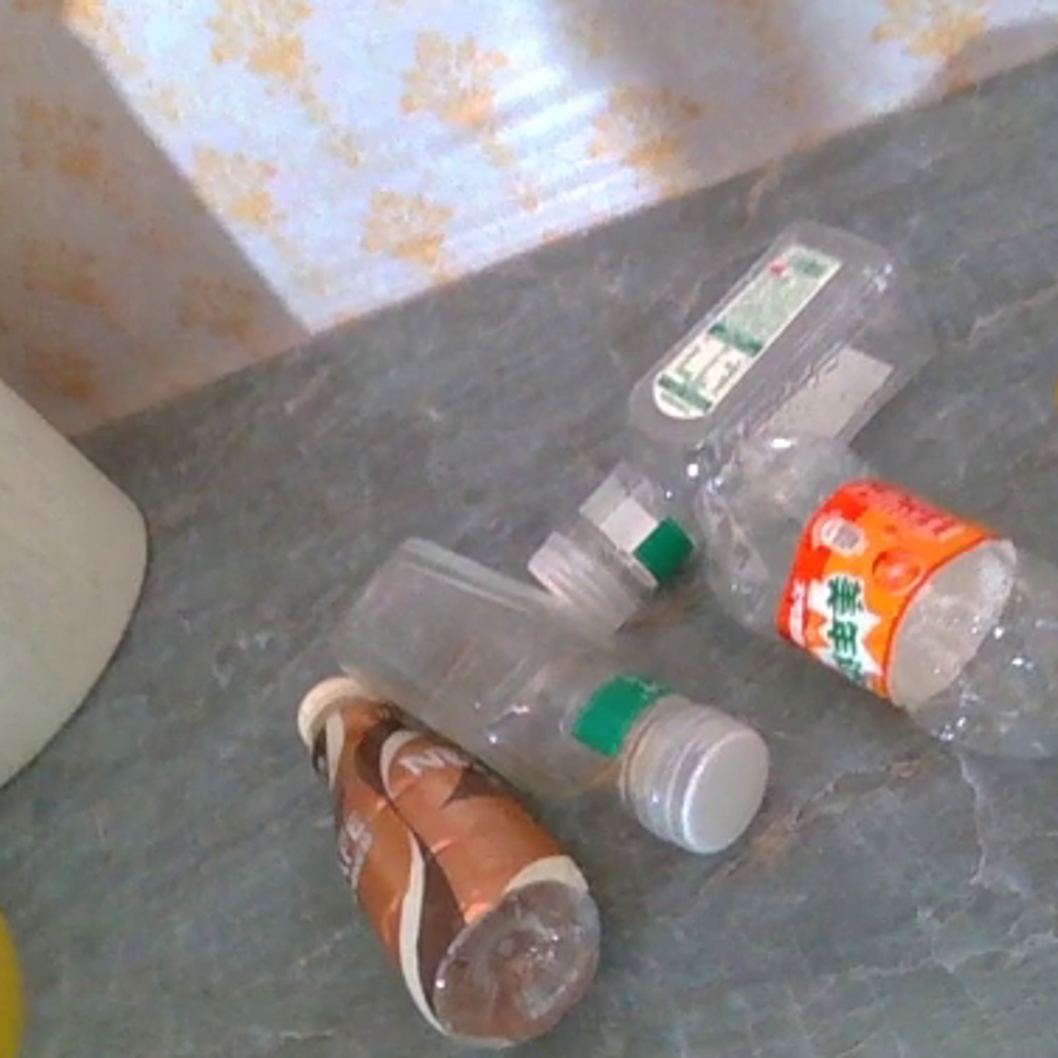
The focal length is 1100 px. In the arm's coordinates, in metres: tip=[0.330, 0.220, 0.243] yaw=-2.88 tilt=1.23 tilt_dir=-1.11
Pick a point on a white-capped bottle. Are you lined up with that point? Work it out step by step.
White-capped bottle: at (445, 637)
Spot straight below the gripper: below the image
Gap right in the image ≈ -0.139 m
Gap up in the image ≈ 0.188 m
Image right, in the arm's axes = (cos(yaw), sin(yaw)) = (cos(-2.88), sin(-2.88)) = (-0.966, -0.259)
Image up, in the arm's axes = (-sin(yaw), cos(yaw)) = (0.259, -0.966)
Move = gap right × image right + gap up × image up = -0.139 × (-0.966, -0.259) + 0.188 × (0.259, -0.966) = (0.183, -0.146) m
New position = tip + move = (0.330, 0.220) + (0.183, -0.146) = (0.513, 0.074) m
Length of the move = √(0.183² + (-0.146)²) = 0.234 m
Lined up (within 0.02 m)? 0.234 ≥ 0.02, so no
